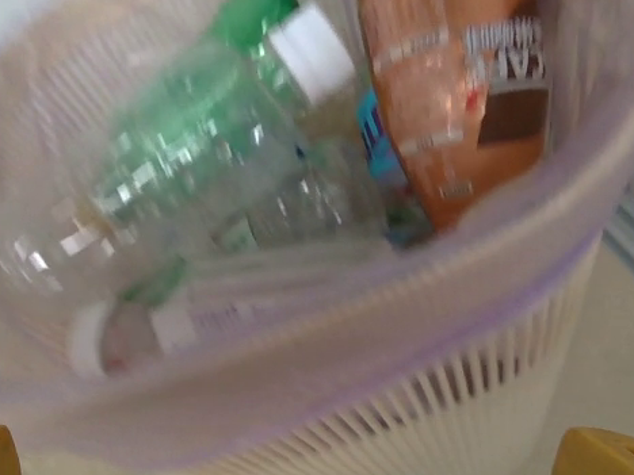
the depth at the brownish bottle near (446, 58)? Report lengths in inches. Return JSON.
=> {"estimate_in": 7.2}
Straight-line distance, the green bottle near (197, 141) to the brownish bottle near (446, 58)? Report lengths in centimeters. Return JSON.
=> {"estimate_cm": 10.8}
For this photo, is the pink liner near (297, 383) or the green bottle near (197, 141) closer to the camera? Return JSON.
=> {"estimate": "pink liner"}
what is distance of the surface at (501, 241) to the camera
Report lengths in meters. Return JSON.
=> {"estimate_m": 0.120}
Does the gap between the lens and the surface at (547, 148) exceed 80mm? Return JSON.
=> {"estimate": true}
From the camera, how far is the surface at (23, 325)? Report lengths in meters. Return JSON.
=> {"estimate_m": 0.204}
